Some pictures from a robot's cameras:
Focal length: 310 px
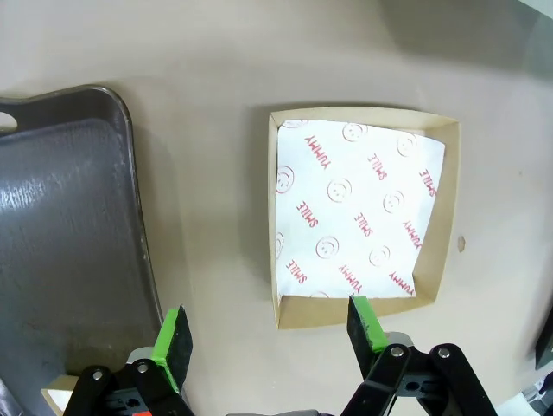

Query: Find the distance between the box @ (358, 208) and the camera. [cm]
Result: 22.0 centimetres
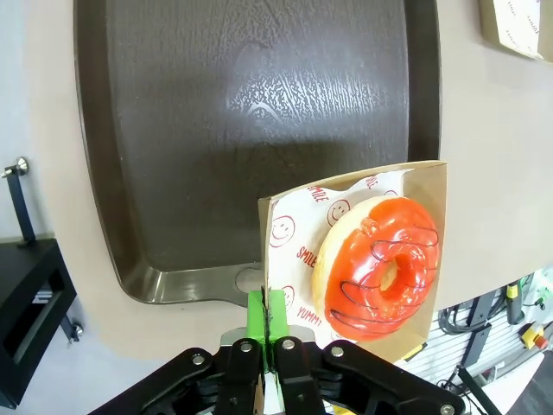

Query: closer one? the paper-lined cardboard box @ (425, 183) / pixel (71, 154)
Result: the paper-lined cardboard box @ (425, 183)
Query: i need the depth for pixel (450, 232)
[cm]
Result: 31.8 centimetres
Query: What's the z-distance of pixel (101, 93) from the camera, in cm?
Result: 20.3 centimetres
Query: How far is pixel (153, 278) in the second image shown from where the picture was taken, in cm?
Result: 26.6 centimetres
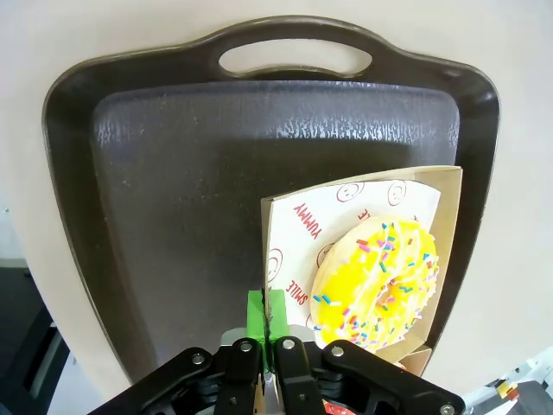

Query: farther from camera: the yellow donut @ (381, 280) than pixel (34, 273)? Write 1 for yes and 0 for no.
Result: 0
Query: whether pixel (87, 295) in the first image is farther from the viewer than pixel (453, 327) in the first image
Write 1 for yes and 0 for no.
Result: 0
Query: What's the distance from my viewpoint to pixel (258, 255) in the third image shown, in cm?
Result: 21.2 centimetres
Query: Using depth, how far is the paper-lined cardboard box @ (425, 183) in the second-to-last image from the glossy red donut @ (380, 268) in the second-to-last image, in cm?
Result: 6.4 centimetres
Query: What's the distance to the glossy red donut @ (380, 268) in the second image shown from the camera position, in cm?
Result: 15.8 centimetres
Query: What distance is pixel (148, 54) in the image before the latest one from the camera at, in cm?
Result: 20.5 centimetres
